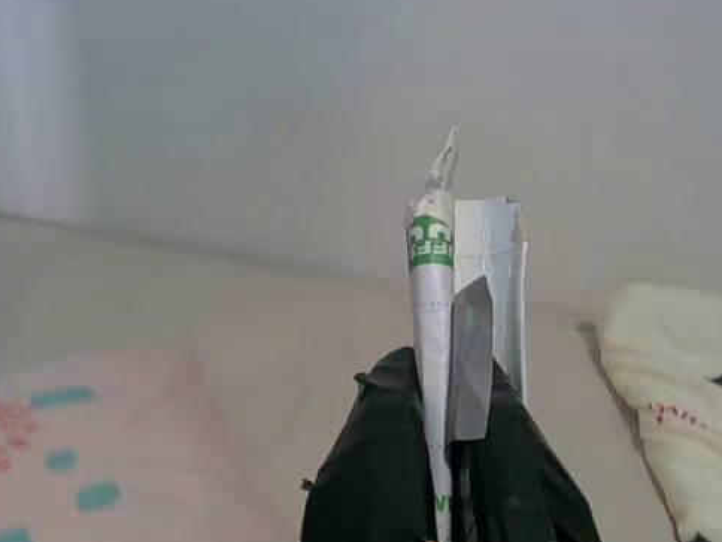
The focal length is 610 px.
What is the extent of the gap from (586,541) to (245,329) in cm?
72.5

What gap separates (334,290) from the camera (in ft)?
2.867

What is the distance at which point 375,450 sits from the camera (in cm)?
7.3

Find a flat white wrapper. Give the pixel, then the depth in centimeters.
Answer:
[448, 287], 9.3 centimeters

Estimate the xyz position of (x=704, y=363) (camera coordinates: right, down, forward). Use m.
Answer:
(0.408, 0.110, 0.712)

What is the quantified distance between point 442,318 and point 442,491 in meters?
0.025

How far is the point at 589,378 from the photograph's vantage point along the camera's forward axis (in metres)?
0.751

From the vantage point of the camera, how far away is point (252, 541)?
13.56 inches

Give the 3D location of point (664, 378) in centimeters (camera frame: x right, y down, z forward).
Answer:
(34.7, 12.3, 68.5)

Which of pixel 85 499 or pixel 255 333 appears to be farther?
pixel 255 333

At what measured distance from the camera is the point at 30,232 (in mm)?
939

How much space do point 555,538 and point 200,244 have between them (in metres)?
0.917

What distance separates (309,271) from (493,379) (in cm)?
84.0

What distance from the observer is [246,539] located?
343 millimetres

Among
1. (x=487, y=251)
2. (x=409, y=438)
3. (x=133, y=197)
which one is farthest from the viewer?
(x=133, y=197)

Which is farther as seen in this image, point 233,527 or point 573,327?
point 573,327

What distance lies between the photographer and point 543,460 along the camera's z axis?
0.071m

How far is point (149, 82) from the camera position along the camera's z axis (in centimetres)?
86.4
